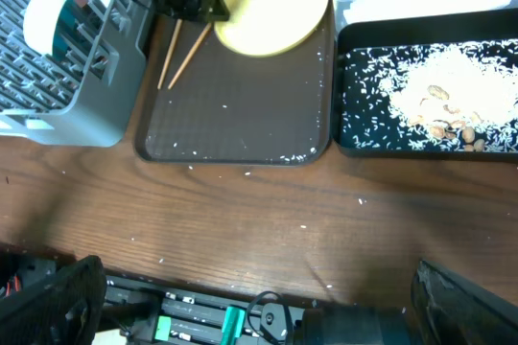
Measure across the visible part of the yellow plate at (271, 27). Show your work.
Real size ≈ 16.9 cm
Edge pixels: (214, 28), (315, 28)
Size in the image = 315 - 214 = 101 px
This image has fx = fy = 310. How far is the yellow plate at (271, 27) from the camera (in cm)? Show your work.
Distance from the camera = focal length × real size / size in the image = 310 × 16.9 / 101 = 51.9 cm
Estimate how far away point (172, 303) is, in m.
0.385
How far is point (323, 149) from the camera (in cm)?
39.8
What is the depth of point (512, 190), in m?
0.327
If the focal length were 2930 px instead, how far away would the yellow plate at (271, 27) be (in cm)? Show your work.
Distance from the camera = focal length × real size / size in the image = 2930 × 16.9 / 101 = 490.3 cm
